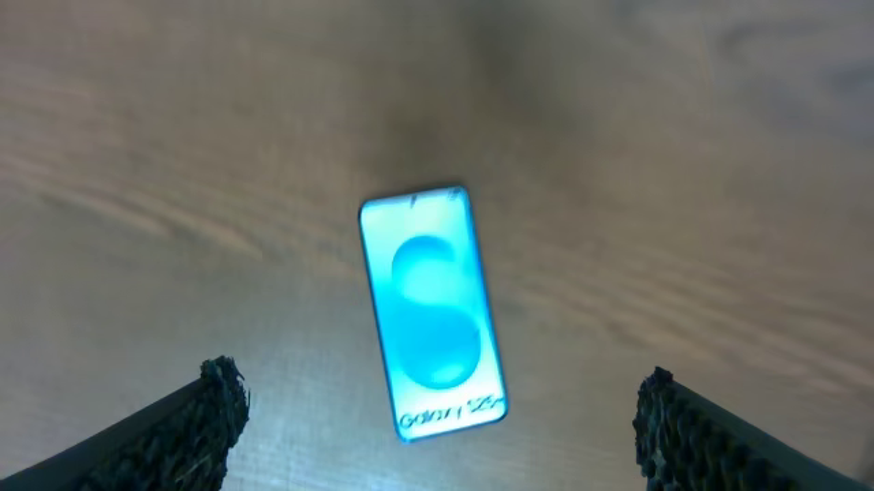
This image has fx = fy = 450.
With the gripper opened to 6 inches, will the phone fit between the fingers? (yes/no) yes
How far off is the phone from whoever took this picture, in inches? 11.3 inches
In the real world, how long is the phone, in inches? 6.2 inches
